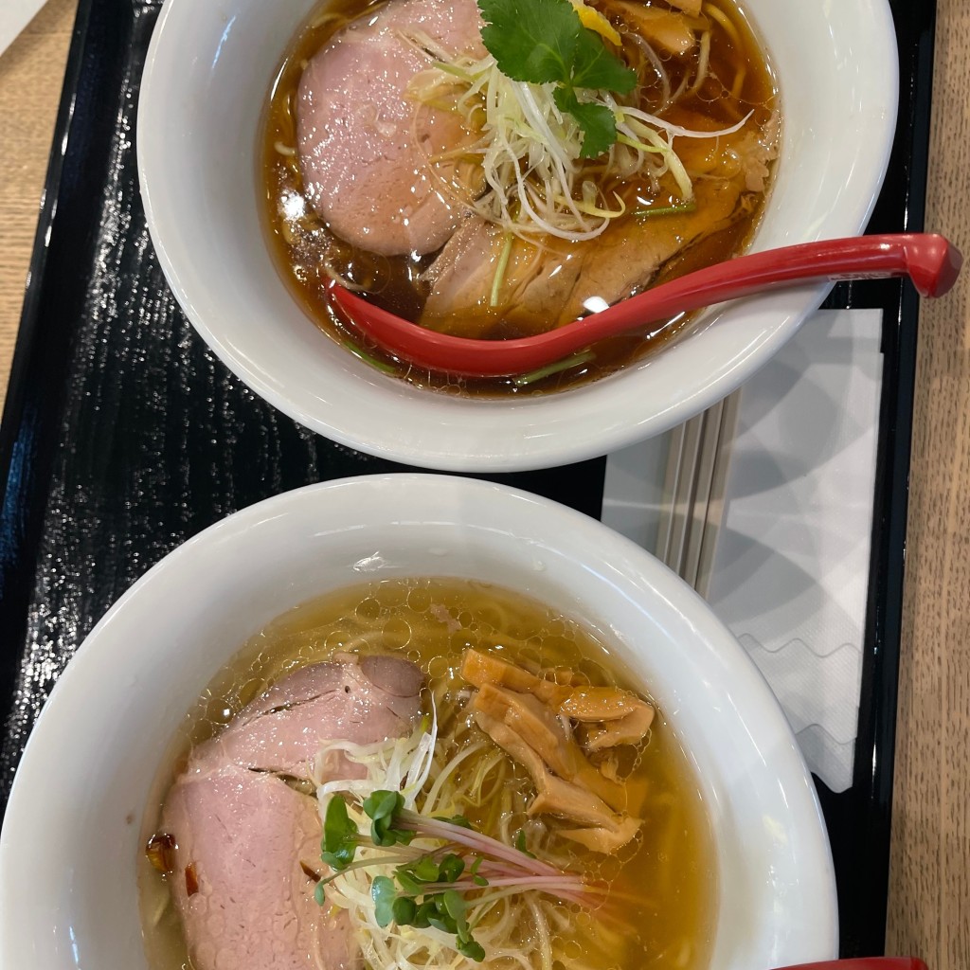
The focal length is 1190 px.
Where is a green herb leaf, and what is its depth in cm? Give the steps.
Location: (337, 836)
Opposite edges: (336, 798), (338, 871)
Size in pixels = √((338 − 336)² + (871 − 798)²) = 73 px
Real size ≈ 1.8 cm
Distance from the camera = focal length × real size / size in pixels = 1190 × 1.8 / 73 = 29.3 cm
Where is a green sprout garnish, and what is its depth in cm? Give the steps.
Location: (431, 870)
Opposite edges: (322, 840), (580, 896)
Size in pixels = √((580 − 322)² + (896 − 840)²) = 264 px
Real size ≈ 6.5 cm
Distance from the camera = focal length × real size / size in pixels = 1190 × 6.5 / 264 = 29.3 cm
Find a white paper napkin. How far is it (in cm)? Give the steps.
Location: (805, 528)
Opposite edges: (809, 764), (817, 314)
Size in pixels = √((817 − 809)² + (764 − 314)²) = 450 px
Real size ≈ 13.1 cm
Distance from the camera = focal length × real size / size in pixels = 1190 × 13.1 / 450 = 34.6 cm
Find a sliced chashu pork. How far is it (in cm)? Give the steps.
Location: (588, 265)
Opposite edges: (425, 326), (771, 157)
Size in pixels = √((771 − 425)² + (326 − 157)²) = 385 px
Real size ≈ 10.6 cm
Distance from the camera = focal length × real size / size in pixels = 1190 × 10.6 / 385 = 32.8 cm
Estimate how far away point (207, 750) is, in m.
0.321
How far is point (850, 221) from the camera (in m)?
0.287
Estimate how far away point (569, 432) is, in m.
0.283
